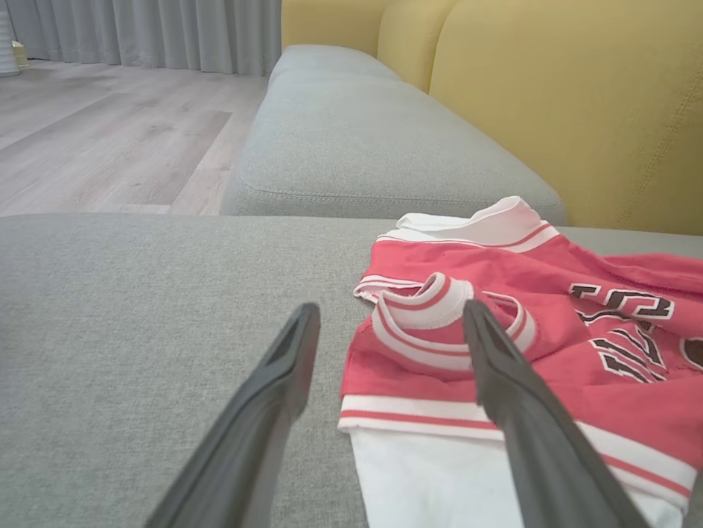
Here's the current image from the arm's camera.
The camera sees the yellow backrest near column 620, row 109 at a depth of 21.4 inches.
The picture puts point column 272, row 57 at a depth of 133.6 inches.
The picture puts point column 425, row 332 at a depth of 6.5 inches.
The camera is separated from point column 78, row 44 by 125.0 inches.
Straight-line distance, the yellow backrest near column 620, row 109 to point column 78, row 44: 159.7 inches.
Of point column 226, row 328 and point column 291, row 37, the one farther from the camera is point column 291, row 37.
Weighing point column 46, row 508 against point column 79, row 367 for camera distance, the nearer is point column 46, row 508.
